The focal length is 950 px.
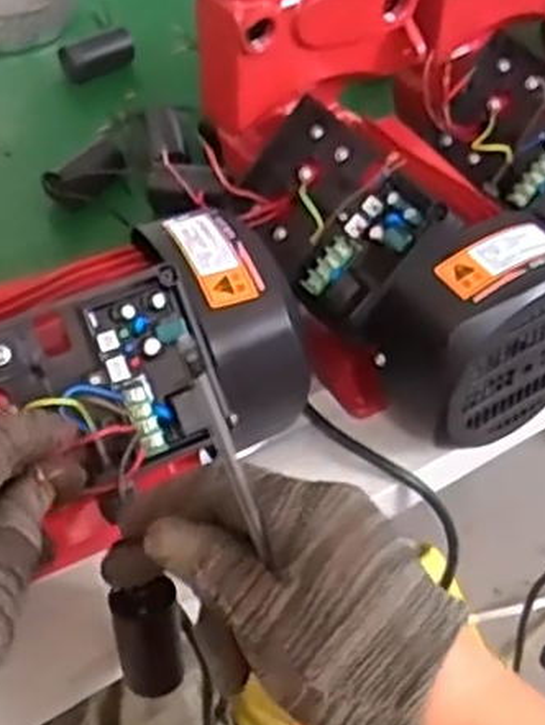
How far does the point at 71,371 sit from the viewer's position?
1.431 ft

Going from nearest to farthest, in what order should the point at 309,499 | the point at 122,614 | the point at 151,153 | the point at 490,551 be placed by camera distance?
the point at 309,499
the point at 122,614
the point at 151,153
the point at 490,551

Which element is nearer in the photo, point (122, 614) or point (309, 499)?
point (309, 499)

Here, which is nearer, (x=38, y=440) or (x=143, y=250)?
(x=38, y=440)

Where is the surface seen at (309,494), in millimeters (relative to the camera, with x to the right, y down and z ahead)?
(14, 48, 346)

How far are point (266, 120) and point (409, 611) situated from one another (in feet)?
1.14

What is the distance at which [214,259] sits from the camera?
0.47 meters

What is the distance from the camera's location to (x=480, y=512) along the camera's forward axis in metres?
1.36

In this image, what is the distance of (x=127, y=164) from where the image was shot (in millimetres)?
697

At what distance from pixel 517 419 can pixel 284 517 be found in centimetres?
22.9

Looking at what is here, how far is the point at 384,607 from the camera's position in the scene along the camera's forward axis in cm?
32.9

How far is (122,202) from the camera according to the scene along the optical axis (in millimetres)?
705

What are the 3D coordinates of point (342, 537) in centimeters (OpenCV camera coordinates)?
(2.5, 6.2, 33.3)

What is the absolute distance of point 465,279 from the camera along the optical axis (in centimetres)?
46.9

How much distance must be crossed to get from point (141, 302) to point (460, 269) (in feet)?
0.53

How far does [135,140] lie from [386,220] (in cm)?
28.2

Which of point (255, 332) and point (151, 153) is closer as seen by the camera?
point (255, 332)

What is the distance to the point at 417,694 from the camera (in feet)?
1.06

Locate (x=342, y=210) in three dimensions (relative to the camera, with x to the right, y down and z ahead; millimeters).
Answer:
(37, -82, 509)

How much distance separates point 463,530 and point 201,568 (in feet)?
3.49

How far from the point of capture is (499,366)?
0.49m

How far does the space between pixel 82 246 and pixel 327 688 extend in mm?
437

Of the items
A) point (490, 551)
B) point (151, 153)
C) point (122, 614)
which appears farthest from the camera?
point (490, 551)
